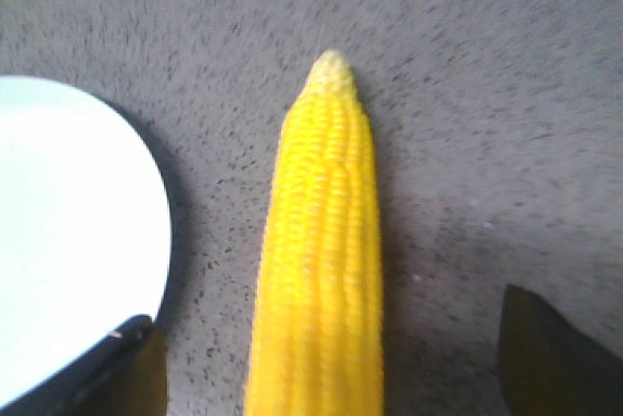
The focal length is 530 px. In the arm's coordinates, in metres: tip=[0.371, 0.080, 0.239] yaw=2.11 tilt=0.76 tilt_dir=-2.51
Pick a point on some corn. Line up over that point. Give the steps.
Corn: at (313, 405)
Where the gripper would land: (359, 378)
Gap right in the image ~ -0.015 m
Gap up in the image ~ -0.008 m
Image right, in the arm's axes = (cos(yaw), sin(yaw)) = (cos(2.11), sin(2.11)) = (-0.513, 0.858)
Image up, in the arm's axes = (-sin(yaw), cos(yaw)) = (-0.858, -0.513)
Move = gap right * image right + gap up * image up = -0.015 * (-0.513, 0.858) + (-0.008) * (-0.858, -0.513) = (0.015, -0.009) m
Goal = tip + move = (0.371, 0.080) + (0.015, -0.009) = (0.386, 0.071) m
Length of the move = sqrt(0.015**2 + (-0.009)**2) = 0.017 m
Lined up to begin with (within 0.02 m)? 0.017 < 0.02, so yes
